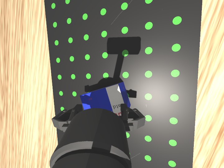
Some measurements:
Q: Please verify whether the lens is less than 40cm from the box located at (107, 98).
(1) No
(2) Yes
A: 2
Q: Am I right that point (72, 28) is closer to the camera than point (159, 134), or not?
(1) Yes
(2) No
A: 2
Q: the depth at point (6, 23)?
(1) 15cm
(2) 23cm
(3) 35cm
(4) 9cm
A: 3
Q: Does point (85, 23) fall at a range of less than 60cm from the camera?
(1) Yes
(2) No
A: 1
